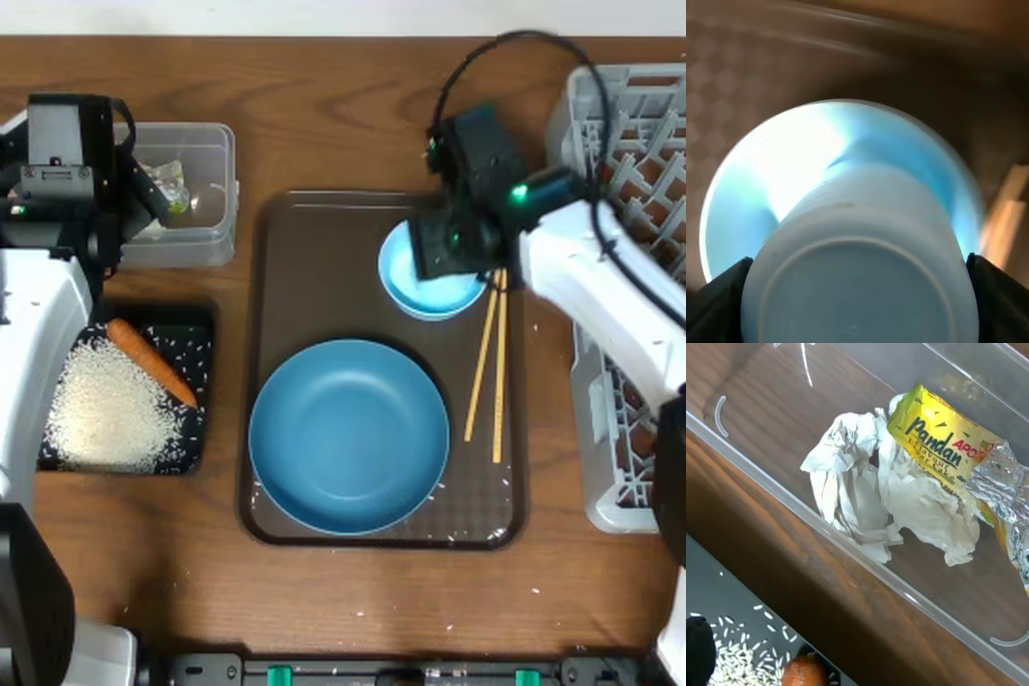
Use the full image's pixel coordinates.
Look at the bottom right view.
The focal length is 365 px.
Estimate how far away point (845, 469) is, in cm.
21.3
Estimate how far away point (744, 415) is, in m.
0.267
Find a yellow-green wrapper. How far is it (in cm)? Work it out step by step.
Position in the image: (965, 449)
Endpoints: (894, 410), (975, 465)
Size in the image = √((975 − 894)² + (465 − 410)²) = 98 px
True size ≈ 6.4 cm
Depth = focal length × true size / size in the image = 365 × 6.4 / 98 = 23.8 cm
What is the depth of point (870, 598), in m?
0.253
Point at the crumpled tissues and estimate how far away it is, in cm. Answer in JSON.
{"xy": [881, 499], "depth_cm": 24.0}
